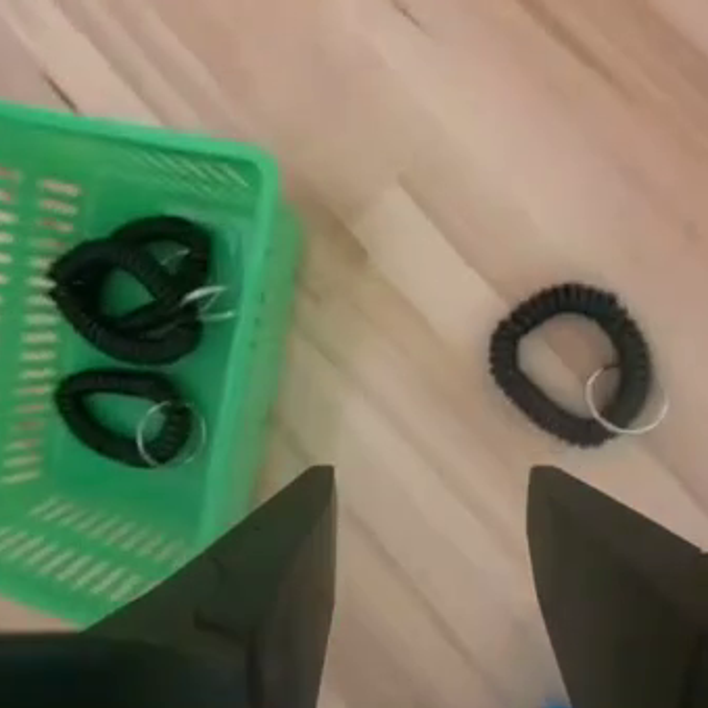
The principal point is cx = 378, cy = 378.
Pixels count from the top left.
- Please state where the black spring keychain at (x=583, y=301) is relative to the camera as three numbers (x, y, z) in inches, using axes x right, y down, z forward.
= (2.6, -1.0, 8.3)
